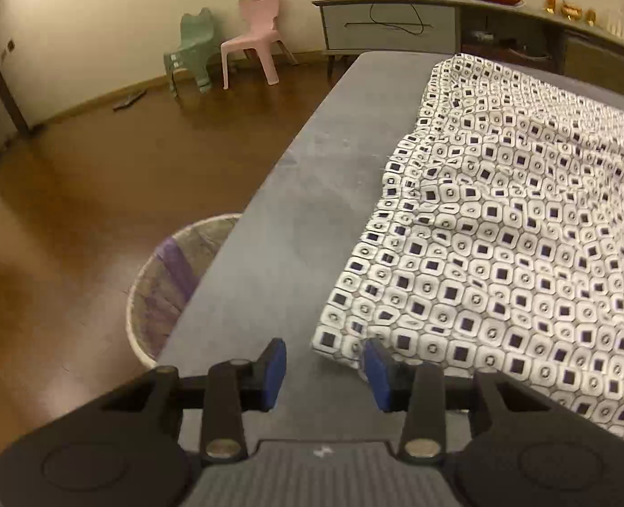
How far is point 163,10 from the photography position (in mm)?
1785

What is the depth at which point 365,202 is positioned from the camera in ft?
0.921

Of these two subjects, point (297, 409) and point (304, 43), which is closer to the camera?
point (297, 409)

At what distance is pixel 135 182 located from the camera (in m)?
1.369

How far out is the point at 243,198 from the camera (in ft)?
3.714

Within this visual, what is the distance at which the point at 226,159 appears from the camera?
130.7 cm

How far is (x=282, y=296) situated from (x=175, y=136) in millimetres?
1621

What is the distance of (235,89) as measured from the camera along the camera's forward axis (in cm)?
181.3

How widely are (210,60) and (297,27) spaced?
0.576 m

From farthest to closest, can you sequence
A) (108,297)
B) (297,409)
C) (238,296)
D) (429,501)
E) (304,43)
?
1. (304,43)
2. (108,297)
3. (238,296)
4. (297,409)
5. (429,501)

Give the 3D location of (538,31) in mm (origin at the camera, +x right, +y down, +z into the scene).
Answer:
(1073, -1113, 1106)

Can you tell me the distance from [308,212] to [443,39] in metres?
1.454

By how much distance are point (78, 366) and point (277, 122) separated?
1.234m

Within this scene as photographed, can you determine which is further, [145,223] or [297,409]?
[145,223]

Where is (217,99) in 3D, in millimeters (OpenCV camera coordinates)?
(-547, -897, 1770)

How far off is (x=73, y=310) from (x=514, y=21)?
2222mm

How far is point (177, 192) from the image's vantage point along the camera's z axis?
1.235 meters

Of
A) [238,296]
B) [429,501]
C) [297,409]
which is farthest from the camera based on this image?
[238,296]

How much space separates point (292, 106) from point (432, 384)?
5.251 ft

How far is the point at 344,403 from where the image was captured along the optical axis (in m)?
0.177

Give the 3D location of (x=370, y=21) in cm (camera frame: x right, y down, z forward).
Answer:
(25.4, -108.1, 129.0)

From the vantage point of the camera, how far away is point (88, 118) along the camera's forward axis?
7.757 feet
